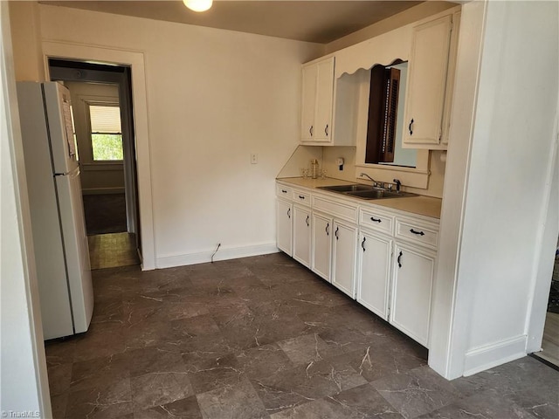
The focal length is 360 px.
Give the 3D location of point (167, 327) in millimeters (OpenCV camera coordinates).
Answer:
(-810, 854, 2594)

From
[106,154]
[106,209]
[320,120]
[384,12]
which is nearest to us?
[384,12]

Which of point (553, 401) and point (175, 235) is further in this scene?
point (175, 235)

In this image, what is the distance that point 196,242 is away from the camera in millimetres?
3896

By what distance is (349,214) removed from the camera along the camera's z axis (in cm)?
290

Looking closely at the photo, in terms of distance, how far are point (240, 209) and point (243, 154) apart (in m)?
0.62

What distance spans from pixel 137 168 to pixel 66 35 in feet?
4.12

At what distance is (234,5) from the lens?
9.70 feet

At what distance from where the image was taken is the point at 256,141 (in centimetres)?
399

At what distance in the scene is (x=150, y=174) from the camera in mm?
3568

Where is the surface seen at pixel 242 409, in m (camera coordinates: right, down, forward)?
(-0.19, 1.01, 1.81)

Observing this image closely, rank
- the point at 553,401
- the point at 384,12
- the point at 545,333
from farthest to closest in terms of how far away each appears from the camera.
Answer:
the point at 384,12 → the point at 545,333 → the point at 553,401

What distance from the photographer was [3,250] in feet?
3.84

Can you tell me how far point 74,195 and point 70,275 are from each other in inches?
20.9

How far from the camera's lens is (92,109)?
827 centimetres

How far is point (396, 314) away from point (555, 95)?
1611mm

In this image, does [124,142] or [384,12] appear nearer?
[384,12]

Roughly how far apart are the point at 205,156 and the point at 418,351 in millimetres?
2671

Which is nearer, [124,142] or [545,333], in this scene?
[545,333]

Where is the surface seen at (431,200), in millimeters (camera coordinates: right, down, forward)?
(1160, -70, 2752)

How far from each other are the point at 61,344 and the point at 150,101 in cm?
222

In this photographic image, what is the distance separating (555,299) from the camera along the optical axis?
301 cm

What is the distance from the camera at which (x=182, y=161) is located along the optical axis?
369 centimetres
